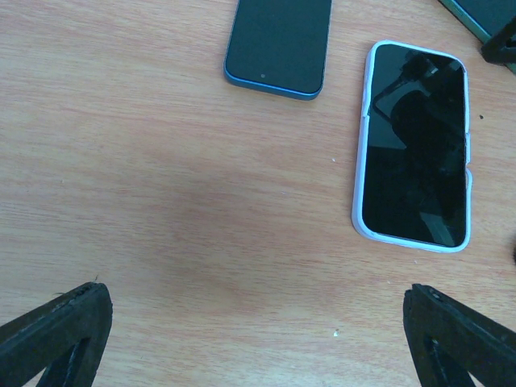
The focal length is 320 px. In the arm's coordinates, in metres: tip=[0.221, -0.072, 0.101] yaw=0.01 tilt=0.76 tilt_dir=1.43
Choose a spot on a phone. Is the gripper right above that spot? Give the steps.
Phone: at (413, 179)
Going straight down, the gripper lands at: (235, 295)
Gap right in the picture: about 0.115 m
Gap up in the picture: about 0.075 m
Picture right, in the arm's axes = (cos(yaw), sin(yaw)) = (cos(0.01), sin(0.01)) = (1.000, 0.010)
Picture up, in the arm's axes = (-sin(yaw), cos(yaw)) = (-0.010, 1.000)
Move = gap right * picture right + gap up * picture up = 0.115 * (1.000, 0.010) + 0.075 * (-0.010, 1.000) = (0.114, 0.076) m
Goal = tip + move = (0.221, -0.072) + (0.114, 0.076) = (0.335, 0.004) m
Distance to move = sqrt(0.114^2 + 0.076^2) = 0.137 m
Lined up (within 0.02 m)? 0.137 >= 0.02, so no
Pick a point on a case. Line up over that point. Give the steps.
Case: at (363, 229)
Going straight down, the gripper lands at: (235, 295)
Gap right in the picture: about 0.078 m
Gap up in the picture: about 0.040 m
Picture right, in the arm's axes = (cos(yaw), sin(yaw)) = (cos(0.01), sin(0.01)) = (1.000, 0.010)
Picture up, in the arm's axes = (-sin(yaw), cos(yaw)) = (-0.010, 1.000)
Move = gap right * picture right + gap up * picture up = 0.078 * (1.000, 0.010) + 0.040 * (-0.010, 1.000) = (0.078, 0.041) m
Goal = tip + move = (0.221, -0.072) + (0.078, 0.041) = (0.299, -0.031) m
Distance to move = sqrt(0.078^2 + 0.041^2) = 0.088 m
Already lined up (within 0.02 m)? 0.088 >= 0.02, so no
